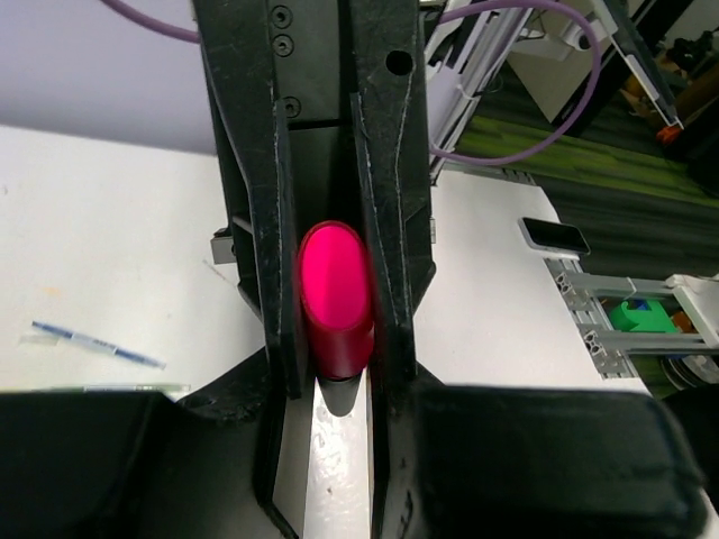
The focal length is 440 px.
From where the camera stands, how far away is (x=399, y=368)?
89 mm

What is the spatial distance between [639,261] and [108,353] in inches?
109.68

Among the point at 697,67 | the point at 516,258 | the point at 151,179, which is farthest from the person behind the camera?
the point at 697,67

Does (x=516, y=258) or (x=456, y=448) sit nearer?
(x=456, y=448)

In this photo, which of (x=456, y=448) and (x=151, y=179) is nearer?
(x=456, y=448)

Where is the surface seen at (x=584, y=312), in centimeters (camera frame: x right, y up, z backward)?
(39.7, -6.9, -77.3)

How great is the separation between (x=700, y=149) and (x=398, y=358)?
453.6 centimetres

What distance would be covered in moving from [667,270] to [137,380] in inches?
115.33

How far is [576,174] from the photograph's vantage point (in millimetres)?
2895

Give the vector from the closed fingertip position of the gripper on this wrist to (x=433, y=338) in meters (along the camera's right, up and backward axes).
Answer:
(0.112, -0.077, -0.485)

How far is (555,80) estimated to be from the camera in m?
3.154

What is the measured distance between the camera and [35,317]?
47.7 cm

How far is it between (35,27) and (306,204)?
65.9 centimetres

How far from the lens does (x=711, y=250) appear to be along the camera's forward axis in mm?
2888

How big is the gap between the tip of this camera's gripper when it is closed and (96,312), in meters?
0.460

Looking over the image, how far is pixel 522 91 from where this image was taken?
3.403 metres

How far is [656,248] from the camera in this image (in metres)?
2.670

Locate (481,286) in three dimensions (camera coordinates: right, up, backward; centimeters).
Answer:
(20.1, -2.2, -72.7)

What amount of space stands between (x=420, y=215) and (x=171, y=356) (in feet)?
1.456

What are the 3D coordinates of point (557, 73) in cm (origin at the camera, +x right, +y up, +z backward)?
(141.9, 143.1, -312.9)

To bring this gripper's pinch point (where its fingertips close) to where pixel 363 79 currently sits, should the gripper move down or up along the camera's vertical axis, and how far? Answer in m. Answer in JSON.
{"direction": "up", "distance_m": 0.070}

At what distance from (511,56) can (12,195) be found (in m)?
3.862

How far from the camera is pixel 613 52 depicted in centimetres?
273.9

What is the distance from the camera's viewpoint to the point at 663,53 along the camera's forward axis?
4.202 meters

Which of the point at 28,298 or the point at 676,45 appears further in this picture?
the point at 676,45

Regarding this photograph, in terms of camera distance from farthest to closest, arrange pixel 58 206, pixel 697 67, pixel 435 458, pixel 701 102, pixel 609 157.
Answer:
pixel 697 67 → pixel 701 102 → pixel 609 157 → pixel 58 206 → pixel 435 458

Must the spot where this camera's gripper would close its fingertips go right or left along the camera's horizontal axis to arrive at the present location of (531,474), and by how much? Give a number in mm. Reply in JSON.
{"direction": "right", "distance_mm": 18}
